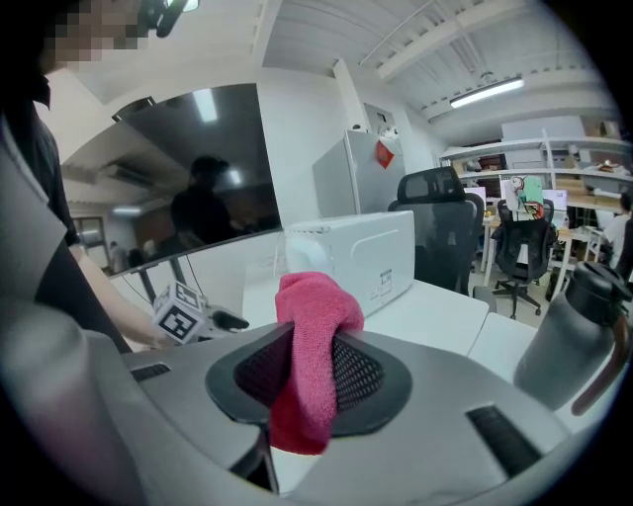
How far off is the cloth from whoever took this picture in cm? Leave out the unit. 8.6
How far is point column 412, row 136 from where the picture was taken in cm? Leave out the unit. 143.7
